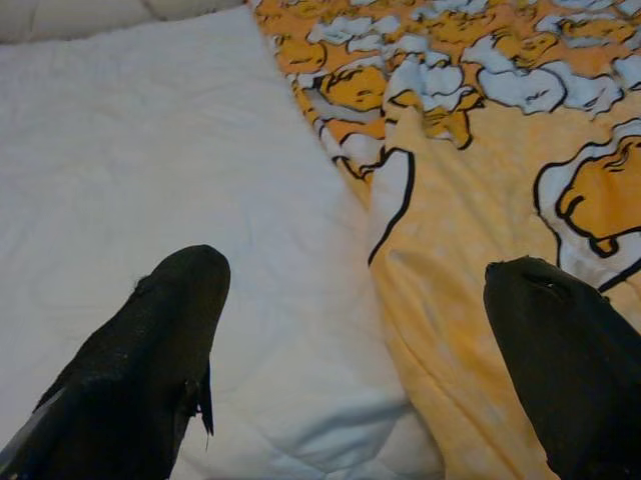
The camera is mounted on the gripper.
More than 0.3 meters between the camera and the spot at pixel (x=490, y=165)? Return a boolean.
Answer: true
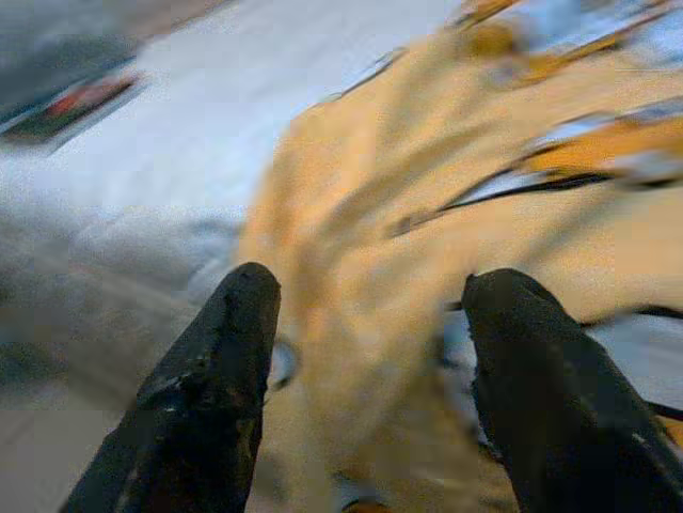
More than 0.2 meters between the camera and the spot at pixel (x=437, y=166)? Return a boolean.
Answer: true
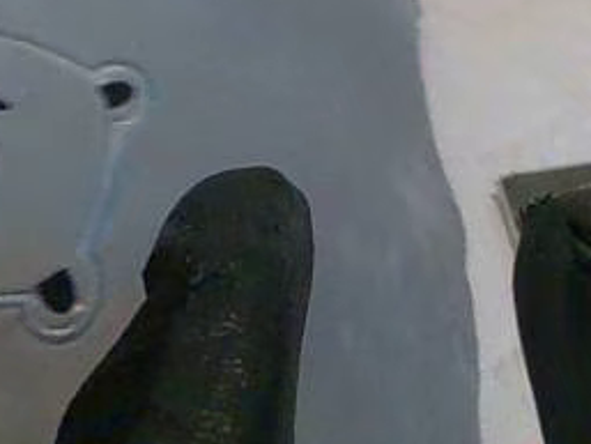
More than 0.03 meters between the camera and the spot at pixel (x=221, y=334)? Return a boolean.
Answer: true
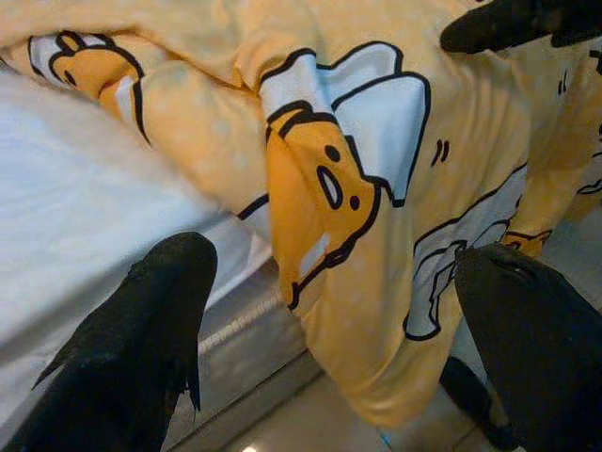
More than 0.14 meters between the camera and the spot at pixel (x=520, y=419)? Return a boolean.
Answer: false
